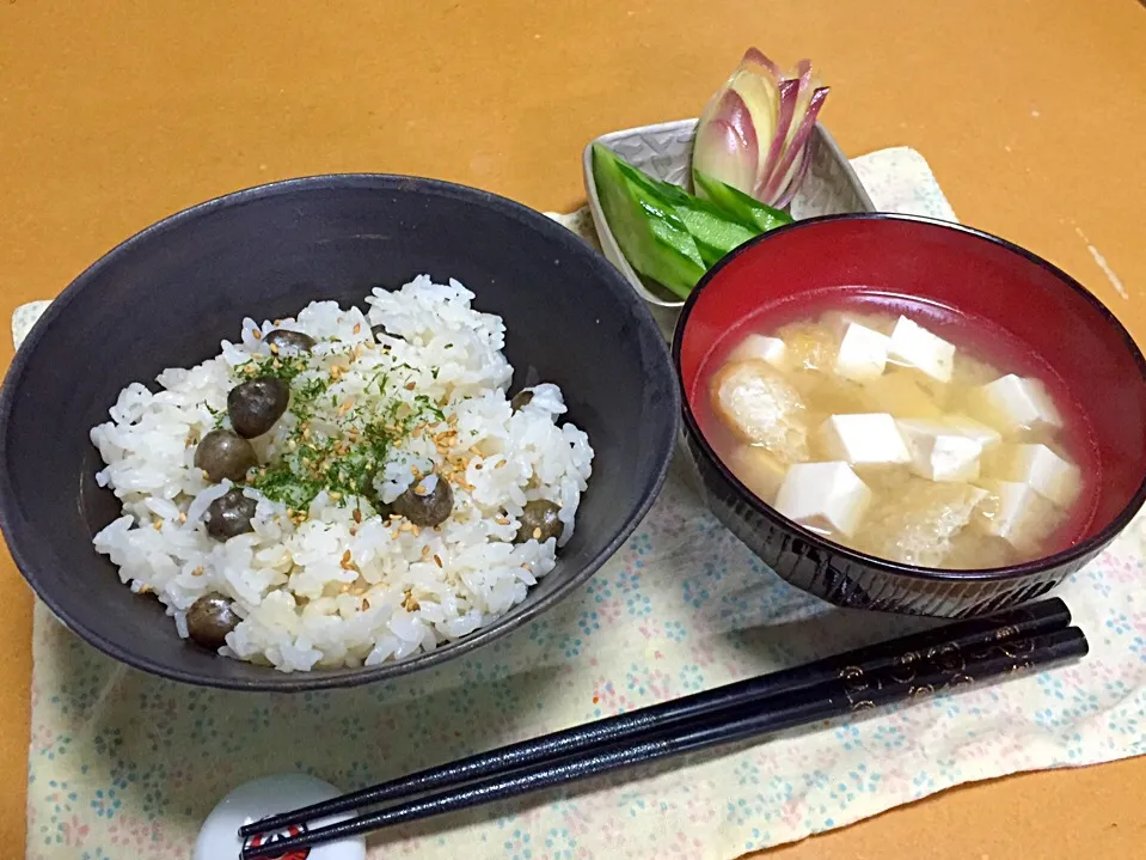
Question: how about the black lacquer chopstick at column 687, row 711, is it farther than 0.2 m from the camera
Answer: yes

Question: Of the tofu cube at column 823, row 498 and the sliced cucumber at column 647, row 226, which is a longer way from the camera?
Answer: the sliced cucumber

